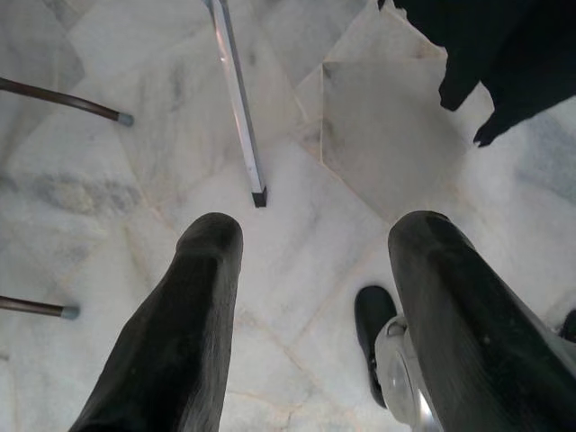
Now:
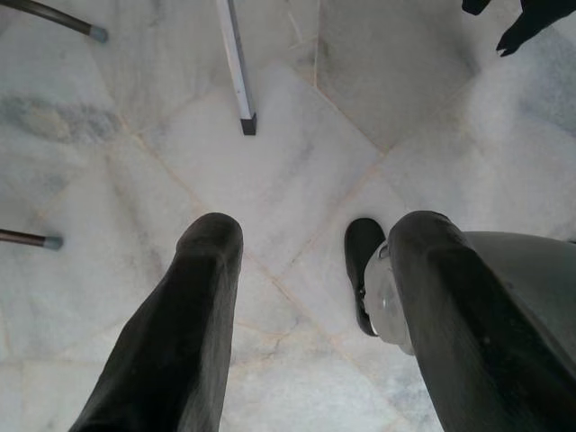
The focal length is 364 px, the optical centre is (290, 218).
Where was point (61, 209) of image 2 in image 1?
[80, 279]
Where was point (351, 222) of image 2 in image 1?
[360, 290]
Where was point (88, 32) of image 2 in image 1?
[116, 119]
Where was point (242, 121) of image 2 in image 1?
[254, 194]
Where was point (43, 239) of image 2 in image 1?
[61, 309]
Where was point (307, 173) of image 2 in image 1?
[316, 242]
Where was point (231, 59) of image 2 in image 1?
[244, 142]
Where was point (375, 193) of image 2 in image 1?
[383, 260]
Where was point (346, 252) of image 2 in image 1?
[356, 320]
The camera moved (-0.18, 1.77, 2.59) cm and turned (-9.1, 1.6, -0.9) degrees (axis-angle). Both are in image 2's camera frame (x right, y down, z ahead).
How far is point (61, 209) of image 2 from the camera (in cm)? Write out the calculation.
Match in image 1: (80, 279)
Lens distortion: small
Corrected for the turn = (80, 279) rotated by (9.1, -1.6, 0.9) degrees = (69, 218)
Disparity in y = 218 − 209 = 9 px, too small to triangulate
Estimated depth ≈ 67.4 cm
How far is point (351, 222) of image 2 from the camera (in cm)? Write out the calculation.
Match in image 1: (360, 290)
Lens distortion: small
Corrected for the turn = (360, 290) rotated by (9.1, -1.6, 0.9) degrees = (348, 232)
Disparity in y = 232 − 222 = 10 px
Pixels from centre = 232 − 218 = 14 px
Depth = (focal length × move down − pixels from centre × move ahead) ÷ disparity = (364 × 1.77 − 14 × 2.59) ÷ 10 = (644.28 − 36.26) ÷ 10 = 608.02 ÷ 10 = 60.8 cm
